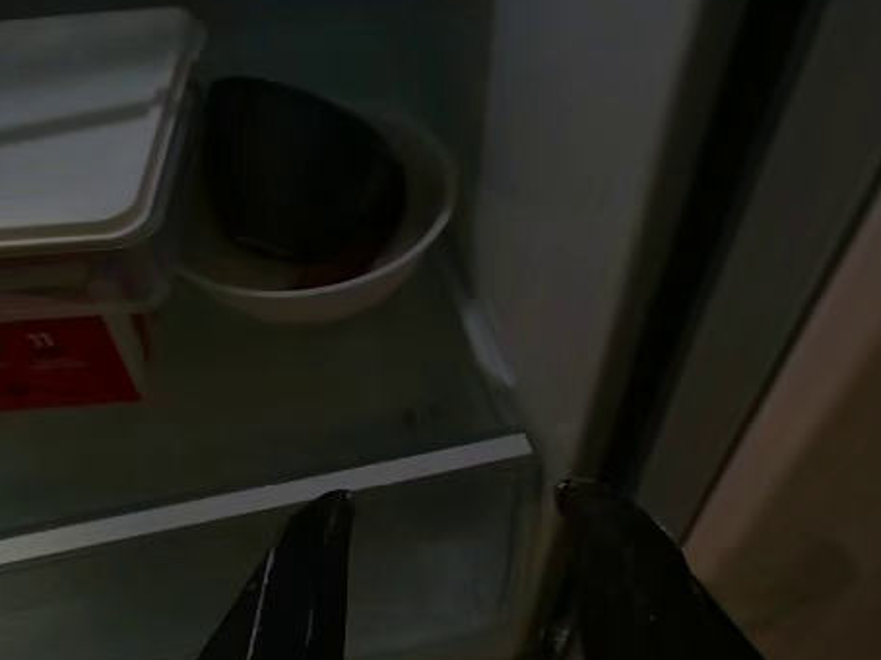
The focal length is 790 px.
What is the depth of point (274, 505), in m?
0.318
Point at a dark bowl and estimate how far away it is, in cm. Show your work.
Location: (305, 183)
Edges: (206, 170), (402, 170)
Span in pixels = 402 - 206 = 196 px
Actual span ~ 9.3 cm
Distance = focal length * actual span / span in pixels = 790 * 9.3 / 196 = 37.5 cm
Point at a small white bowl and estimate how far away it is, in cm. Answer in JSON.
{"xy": [245, 280], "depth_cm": 35.8}
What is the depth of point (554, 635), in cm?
47.0
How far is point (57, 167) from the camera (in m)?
0.278
